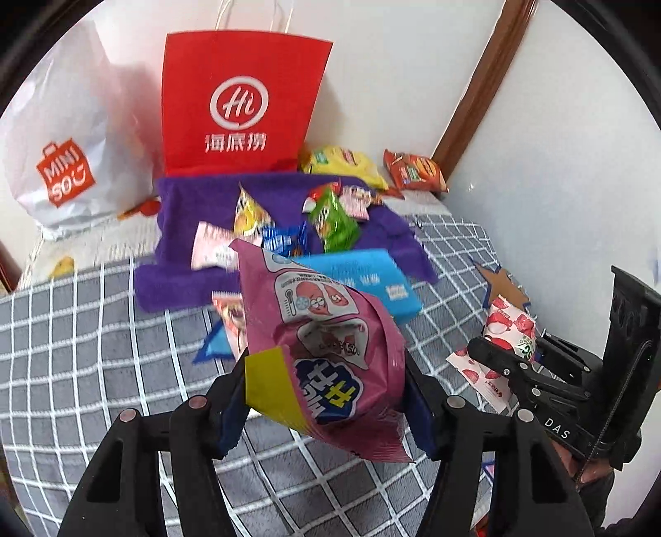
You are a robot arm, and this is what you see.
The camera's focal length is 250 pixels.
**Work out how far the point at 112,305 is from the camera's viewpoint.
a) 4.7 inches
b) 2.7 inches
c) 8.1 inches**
c) 8.1 inches

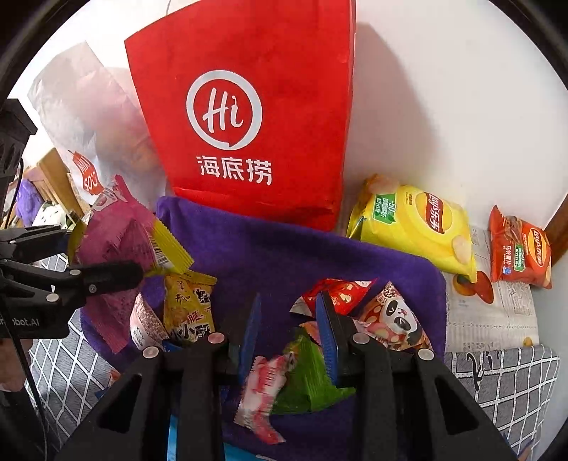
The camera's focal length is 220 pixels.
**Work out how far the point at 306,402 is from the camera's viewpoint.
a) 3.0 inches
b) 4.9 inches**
b) 4.9 inches

